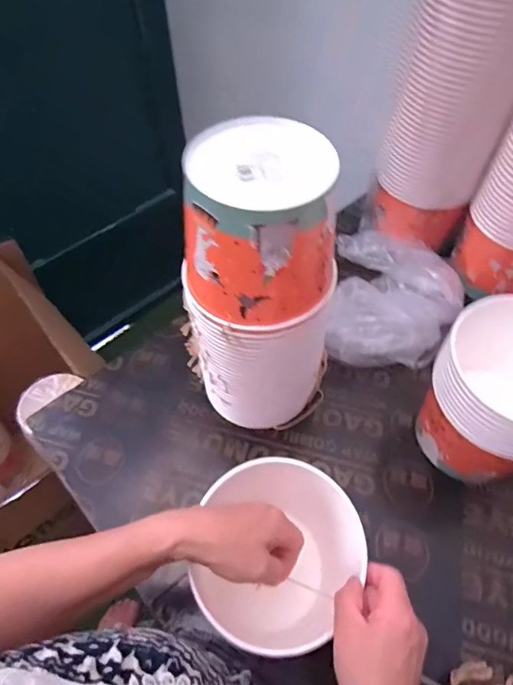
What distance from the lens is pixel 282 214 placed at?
35.3 cm

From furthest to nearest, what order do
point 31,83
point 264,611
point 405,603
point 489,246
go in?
point 31,83
point 489,246
point 264,611
point 405,603

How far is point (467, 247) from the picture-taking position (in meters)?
0.722

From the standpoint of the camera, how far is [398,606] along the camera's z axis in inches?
14.21

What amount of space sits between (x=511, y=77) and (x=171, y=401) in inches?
23.93

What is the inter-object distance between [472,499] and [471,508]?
0.012 meters

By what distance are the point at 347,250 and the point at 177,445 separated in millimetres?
440

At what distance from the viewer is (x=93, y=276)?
61.84 inches

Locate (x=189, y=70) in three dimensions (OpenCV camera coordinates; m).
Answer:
(-0.197, -0.800, 1.322)

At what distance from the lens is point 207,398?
0.656 metres

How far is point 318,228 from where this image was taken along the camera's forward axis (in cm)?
38.6

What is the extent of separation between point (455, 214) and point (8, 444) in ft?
4.397

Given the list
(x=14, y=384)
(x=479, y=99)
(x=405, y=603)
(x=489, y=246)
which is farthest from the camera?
(x=14, y=384)

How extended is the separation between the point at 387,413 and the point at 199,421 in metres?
0.270

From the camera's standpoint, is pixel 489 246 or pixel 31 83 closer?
pixel 489 246

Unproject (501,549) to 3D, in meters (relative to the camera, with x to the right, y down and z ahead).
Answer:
(0.293, 0.247, 0.535)

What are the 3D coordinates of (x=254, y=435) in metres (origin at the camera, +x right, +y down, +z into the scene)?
(-0.003, 0.130, 0.627)

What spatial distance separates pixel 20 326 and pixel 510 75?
1267 mm

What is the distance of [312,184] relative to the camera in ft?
1.199

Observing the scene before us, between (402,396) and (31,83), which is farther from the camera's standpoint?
(31,83)

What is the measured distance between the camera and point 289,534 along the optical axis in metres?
0.397

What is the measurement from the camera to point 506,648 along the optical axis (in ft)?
1.574

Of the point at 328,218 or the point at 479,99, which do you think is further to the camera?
the point at 479,99
